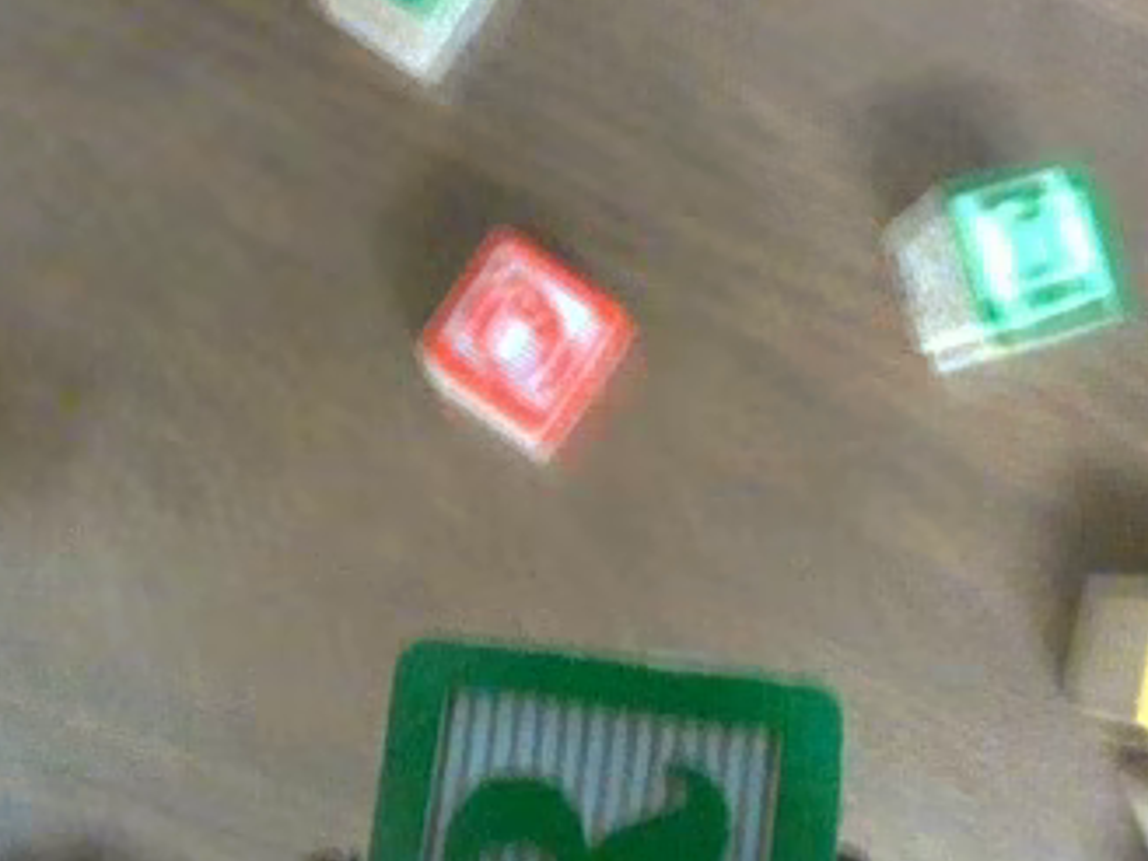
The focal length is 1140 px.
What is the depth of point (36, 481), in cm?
24.9
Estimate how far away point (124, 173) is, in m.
0.253
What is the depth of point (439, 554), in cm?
25.1
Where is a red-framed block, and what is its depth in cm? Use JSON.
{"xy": [523, 348], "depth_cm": 22.3}
